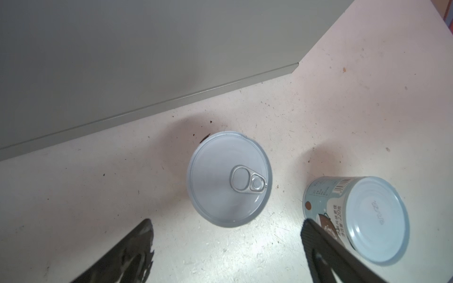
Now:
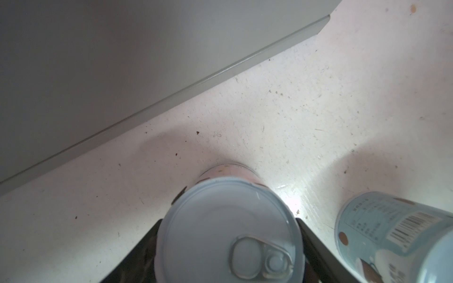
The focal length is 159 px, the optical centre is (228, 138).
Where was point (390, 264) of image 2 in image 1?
[333, 205]
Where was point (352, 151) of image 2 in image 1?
[313, 148]
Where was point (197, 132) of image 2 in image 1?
[211, 121]
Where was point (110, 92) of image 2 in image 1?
[176, 75]
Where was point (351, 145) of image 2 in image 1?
[312, 144]
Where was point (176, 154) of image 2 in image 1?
[193, 135]
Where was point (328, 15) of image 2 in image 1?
[297, 63]
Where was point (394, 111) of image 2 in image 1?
[337, 126]
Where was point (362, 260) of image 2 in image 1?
[319, 214]
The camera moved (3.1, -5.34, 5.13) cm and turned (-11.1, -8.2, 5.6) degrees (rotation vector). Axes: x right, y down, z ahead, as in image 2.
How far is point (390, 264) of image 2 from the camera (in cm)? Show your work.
Same point in image 1: (333, 205)
Lens distortion: small, but non-square pixels can throw off triangulation
Estimated depth ≈ 10.0 cm
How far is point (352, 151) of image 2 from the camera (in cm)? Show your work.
Same point in image 1: (313, 148)
Lens distortion: small
Corrected for the turn = (313, 148) rotated by (11.1, 8.2, -5.6) degrees = (345, 106)
Disparity in y = 106 − 151 = -45 px
Pixels from centre = 106 − 138 = -32 px
Depth = (focal length × move down − pixels from centre × move ahead) / disparity = (159 × (-5.34) − (-32) × 5.13) / (-45) = (-849.06 − (-164.16)) / (-45) = -684.9 / (-45) = 15.2 cm
